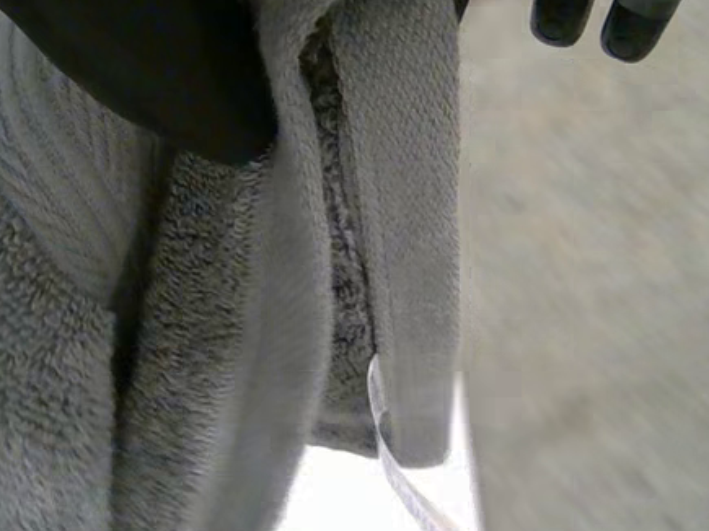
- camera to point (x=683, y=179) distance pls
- about 63.7 centimeters
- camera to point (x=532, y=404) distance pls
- about 63.3 centimeters
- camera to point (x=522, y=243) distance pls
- about 70.3 centimeters
